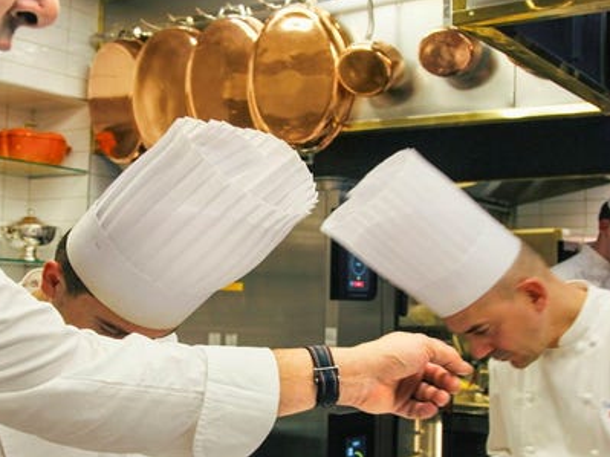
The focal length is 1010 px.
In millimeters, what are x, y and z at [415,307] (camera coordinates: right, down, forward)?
(532, 388, 4947)

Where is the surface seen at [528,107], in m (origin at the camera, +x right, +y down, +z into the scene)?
(0.89, -0.48, 4.13)

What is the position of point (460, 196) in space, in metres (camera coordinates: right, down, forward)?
(0.39, -0.08, 2.57)

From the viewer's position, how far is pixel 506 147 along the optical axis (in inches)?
181

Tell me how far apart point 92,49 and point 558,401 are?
3.29 m

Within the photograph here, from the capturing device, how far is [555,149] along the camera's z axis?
14.7 ft

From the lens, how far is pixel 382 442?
4503mm

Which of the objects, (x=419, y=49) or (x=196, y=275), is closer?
(x=196, y=275)

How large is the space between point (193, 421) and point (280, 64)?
3.09 meters

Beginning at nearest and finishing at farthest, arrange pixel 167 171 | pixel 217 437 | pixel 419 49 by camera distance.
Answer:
pixel 217 437, pixel 167 171, pixel 419 49

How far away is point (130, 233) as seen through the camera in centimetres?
205

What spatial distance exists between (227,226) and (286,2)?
2708 mm

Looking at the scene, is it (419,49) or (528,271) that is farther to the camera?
(419,49)

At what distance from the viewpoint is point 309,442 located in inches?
166

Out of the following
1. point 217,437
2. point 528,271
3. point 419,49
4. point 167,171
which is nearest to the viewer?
point 217,437

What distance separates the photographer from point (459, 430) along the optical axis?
15.7 ft

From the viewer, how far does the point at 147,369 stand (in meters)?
1.48

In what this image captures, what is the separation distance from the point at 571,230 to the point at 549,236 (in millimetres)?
455

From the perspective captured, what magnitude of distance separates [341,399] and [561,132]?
9.96 feet

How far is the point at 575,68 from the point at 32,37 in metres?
2.65

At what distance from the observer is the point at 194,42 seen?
4.73 meters

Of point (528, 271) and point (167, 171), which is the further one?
point (528, 271)

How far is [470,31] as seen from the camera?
2.57 metres
